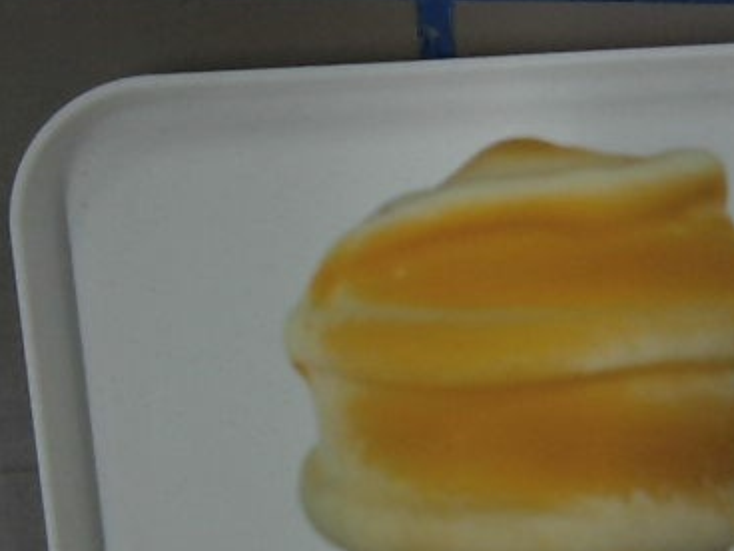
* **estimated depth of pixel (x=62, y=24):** 234 mm.
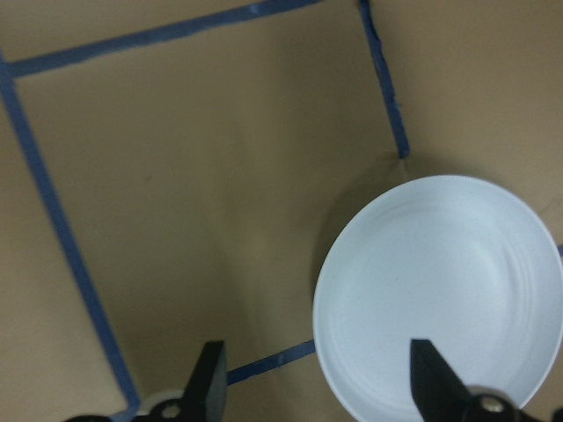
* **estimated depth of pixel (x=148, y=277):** 278 mm.
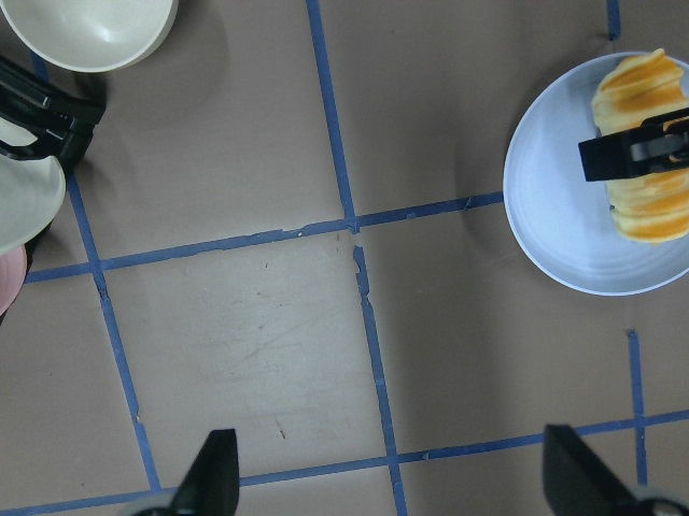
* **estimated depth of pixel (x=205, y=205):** 449 mm.
